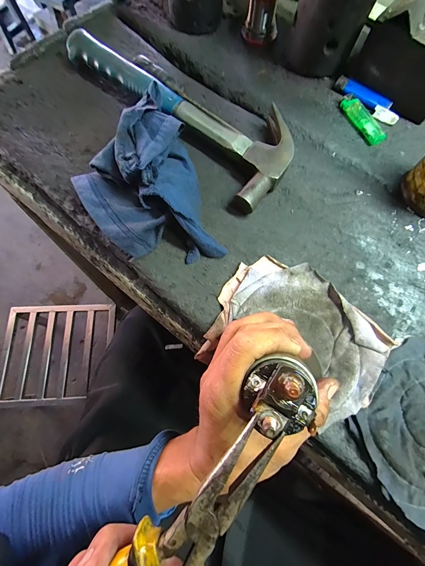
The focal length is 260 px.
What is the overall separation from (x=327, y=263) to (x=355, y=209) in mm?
80

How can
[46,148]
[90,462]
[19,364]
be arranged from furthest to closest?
1. [19,364]
2. [46,148]
3. [90,462]

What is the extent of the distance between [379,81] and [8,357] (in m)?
1.120

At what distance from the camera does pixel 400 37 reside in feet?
1.013

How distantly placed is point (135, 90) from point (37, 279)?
42.76 inches

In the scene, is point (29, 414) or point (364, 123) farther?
point (29, 414)

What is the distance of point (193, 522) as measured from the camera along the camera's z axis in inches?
5.98

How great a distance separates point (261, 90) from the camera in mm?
372

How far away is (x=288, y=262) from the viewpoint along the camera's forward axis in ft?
0.962

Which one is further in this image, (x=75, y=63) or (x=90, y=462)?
(x=75, y=63)

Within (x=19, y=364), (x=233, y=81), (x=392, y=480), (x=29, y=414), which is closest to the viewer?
(x=392, y=480)

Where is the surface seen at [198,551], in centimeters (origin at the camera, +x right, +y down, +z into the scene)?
(-0.8, 15.3, 15.0)

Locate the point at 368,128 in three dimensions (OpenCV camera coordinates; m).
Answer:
(0.201, -0.200, 0.339)

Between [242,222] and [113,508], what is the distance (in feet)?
0.992

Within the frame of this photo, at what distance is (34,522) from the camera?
8.85 inches

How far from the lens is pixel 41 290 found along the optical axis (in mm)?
1146

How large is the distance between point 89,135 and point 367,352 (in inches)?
16.27

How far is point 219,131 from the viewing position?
320mm

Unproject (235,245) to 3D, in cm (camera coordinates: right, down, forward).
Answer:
(2.6, -4.3, 30.4)

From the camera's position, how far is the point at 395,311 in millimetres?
280

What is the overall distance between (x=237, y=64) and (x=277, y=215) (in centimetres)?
25.4

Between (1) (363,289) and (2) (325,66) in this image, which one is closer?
(1) (363,289)

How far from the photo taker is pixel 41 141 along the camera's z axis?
339 millimetres
